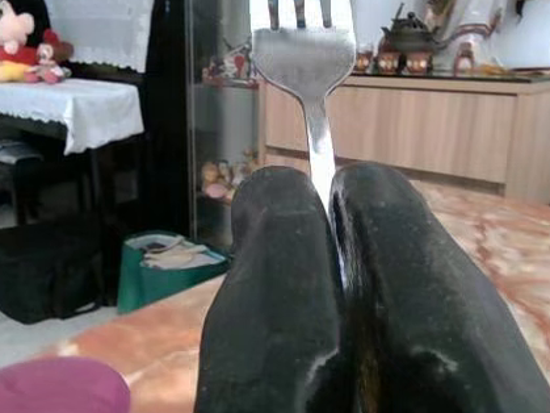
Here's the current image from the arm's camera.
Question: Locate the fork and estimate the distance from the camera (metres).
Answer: (299,32), 0.12m

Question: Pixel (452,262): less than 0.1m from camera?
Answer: yep

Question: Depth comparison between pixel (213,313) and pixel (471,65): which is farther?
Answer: pixel (471,65)

